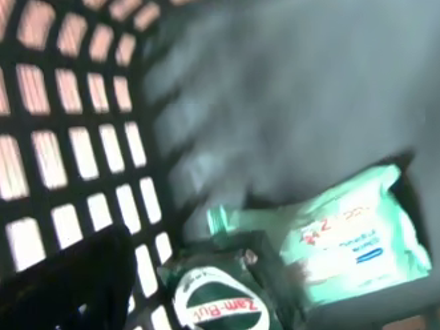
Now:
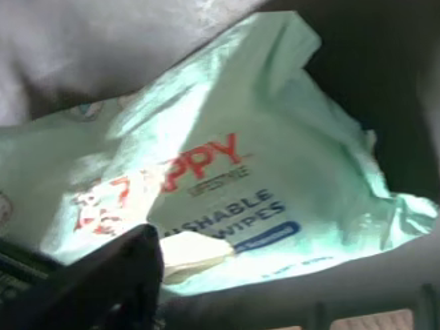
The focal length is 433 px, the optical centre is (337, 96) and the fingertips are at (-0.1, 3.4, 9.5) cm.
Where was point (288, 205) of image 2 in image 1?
[381, 239]
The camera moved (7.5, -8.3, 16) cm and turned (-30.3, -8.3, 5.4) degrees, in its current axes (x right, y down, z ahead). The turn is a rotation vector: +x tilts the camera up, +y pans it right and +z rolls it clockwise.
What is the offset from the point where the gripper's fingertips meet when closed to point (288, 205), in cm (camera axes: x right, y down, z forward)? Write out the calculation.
Same point in image 1: (381, 239)
Lens distortion: small
Without the rotation = (381, 239) rotated by (30.3, 8.3, -5.4) degrees = (447, -4)
Parallax in y = -4 - 205 = -209 px
Pixels from centre = -4 - 96 = -100 px
Depth = (focal length · move down - pixels from centre · move ahead) / parallax = (433 · (-8.3) - (-100) · 16) / (-209) = (-3593.9 - (-1600)) / (-209) = -1993.9 / (-209) = 9.5 cm
Right of the camera = (x - centre x) · depth / focal length = (288 - 337) · 9.5 / 433 = -1.1 cm
Down from the camera = (y - centre y) · depth / focal length = (205 - 96) · 9.5 / 433 = 2.4 cm
Offset = (right, down, depth) - fingertips = (-1.1, 2.4, 9.5) - (-0.1, 3.4, 9.5) = (-1.0, -1.0, 0.0) cm
Between the fingers? yes
